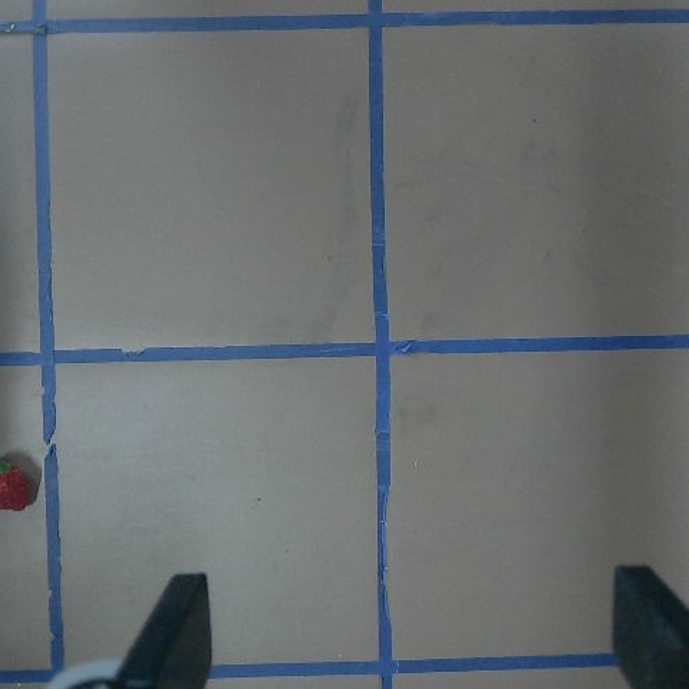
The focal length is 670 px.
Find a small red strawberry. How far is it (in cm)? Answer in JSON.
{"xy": [2, 481], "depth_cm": 46.5}
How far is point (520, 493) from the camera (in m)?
0.498
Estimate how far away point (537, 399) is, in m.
0.496
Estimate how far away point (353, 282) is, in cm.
49.0
